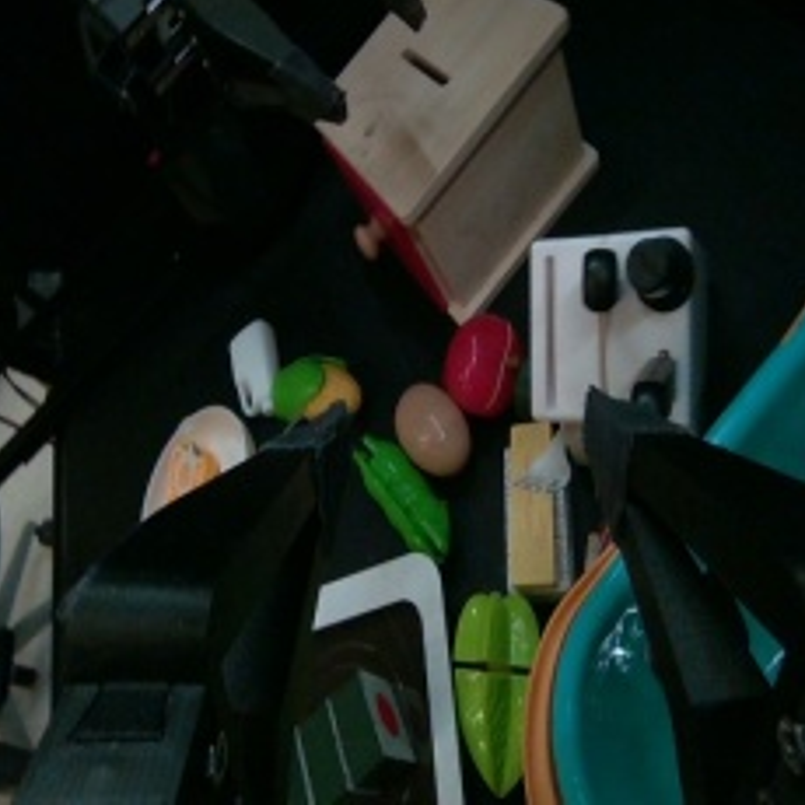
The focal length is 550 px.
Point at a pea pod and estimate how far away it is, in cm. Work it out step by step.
Pixel: (400, 488)
Endpoints: (362, 442), (446, 550)
Size in pixels = √((446 − 362)² + (550 − 442)²) = 137 px
True size ≈ 8.6 cm
Distance from the camera = focal length × true size ÷ size in pixels = 550 × 8.6 ÷ 137 = 34.5 cm
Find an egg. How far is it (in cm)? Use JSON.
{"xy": [432, 428], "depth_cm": 36.5}
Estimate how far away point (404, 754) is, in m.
0.284
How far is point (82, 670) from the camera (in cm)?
7.2
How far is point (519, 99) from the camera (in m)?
0.357
